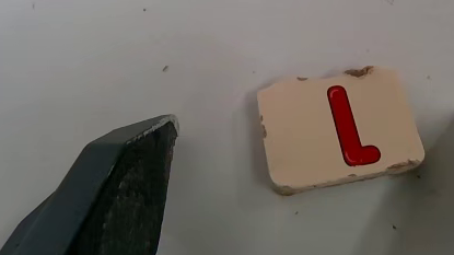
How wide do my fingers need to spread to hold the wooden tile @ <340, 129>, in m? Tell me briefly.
Around 0.035 meters across.
